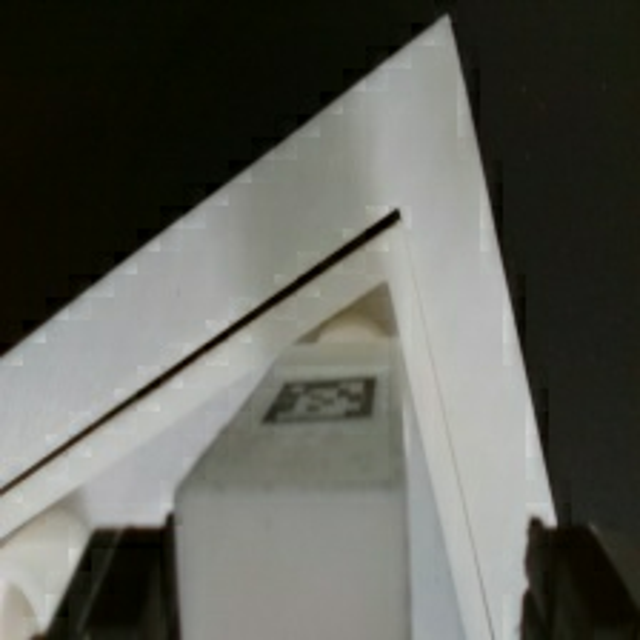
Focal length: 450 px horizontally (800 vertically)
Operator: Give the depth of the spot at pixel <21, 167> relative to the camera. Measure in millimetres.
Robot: 158 mm.
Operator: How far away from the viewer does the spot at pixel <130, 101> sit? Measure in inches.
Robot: 5.9 in.
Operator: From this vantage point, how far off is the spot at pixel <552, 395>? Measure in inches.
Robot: 5.4 in.
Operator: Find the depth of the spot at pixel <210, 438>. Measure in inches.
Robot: 6.1 in.
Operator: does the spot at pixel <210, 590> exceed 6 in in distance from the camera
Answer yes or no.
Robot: No.
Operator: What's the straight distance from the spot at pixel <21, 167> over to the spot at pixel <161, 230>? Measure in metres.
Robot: 0.053 m.
